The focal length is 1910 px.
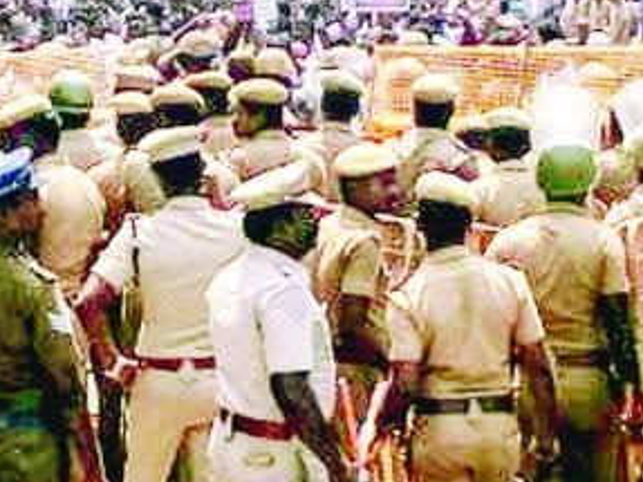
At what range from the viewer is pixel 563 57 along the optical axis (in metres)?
13.5

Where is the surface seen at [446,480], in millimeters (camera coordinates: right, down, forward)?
(406, 782, 6278)

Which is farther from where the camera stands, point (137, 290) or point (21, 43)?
point (21, 43)

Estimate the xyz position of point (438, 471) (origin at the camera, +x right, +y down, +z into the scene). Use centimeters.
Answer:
(38, 75, 628)

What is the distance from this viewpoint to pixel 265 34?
23.0m

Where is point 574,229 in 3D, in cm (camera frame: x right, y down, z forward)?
(90, -4, 692)

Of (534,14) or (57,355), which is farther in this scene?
(534,14)

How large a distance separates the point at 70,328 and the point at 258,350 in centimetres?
59

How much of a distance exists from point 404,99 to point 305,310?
7.86 m

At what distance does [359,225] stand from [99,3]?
2874cm

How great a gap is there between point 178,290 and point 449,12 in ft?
72.7

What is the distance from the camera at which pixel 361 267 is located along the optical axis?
6620 millimetres

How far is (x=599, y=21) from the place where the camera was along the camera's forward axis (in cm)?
2718

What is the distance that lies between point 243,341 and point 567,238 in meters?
1.56

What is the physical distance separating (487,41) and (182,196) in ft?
51.4

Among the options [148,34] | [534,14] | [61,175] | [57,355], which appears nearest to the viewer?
[57,355]

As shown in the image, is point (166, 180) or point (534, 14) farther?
point (534, 14)

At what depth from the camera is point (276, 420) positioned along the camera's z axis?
5.86 m

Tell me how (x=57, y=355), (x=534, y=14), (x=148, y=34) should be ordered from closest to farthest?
(x=57, y=355) < (x=148, y=34) < (x=534, y=14)

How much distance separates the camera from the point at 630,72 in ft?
43.6

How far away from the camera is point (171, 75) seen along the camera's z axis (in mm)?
12728

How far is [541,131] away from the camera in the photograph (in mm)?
11354

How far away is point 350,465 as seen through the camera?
594 cm
